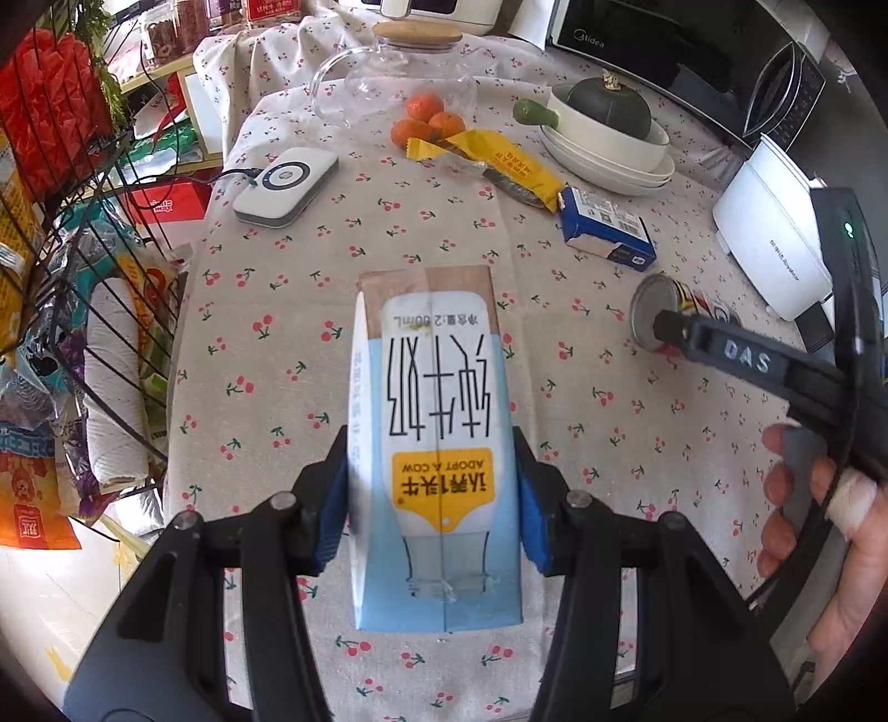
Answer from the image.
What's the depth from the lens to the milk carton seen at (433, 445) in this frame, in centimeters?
9.3 centimeters.
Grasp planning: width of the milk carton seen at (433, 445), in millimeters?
About 49 millimeters across.
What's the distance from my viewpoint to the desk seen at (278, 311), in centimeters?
About 20.2 centimeters from the camera.
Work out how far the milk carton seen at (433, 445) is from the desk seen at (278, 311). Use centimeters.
I'd say 15.5 centimeters.
